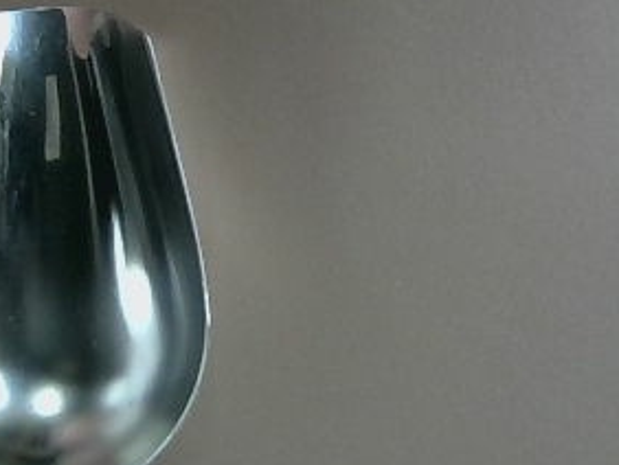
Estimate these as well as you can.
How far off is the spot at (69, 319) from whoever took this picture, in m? 0.298 m
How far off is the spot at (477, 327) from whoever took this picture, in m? 0.329 m
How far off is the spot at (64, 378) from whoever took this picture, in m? 0.298 m
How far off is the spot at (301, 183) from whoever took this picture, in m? 0.322 m
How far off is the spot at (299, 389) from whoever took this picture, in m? 0.328 m
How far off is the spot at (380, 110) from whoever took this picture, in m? 0.320 m
